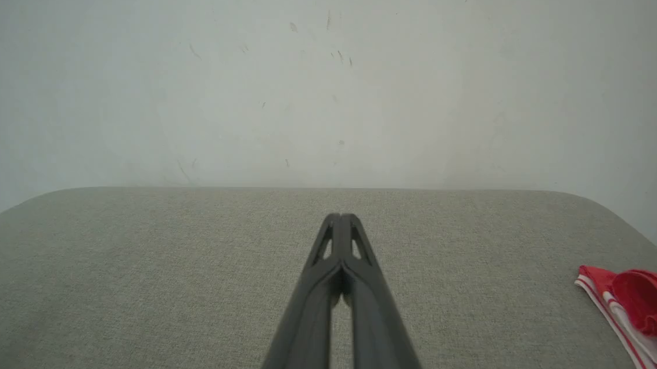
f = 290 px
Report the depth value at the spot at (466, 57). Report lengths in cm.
Looks like 47.6 cm.

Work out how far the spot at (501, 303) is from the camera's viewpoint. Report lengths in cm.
The spot at (501, 303) sits about 25.1 cm away.

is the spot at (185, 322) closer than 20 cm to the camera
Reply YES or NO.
NO

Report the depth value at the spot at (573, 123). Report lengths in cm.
Roughly 49.3 cm from the viewpoint.

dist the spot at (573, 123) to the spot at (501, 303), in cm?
Close to 43.8 cm.

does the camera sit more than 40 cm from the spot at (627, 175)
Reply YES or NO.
YES

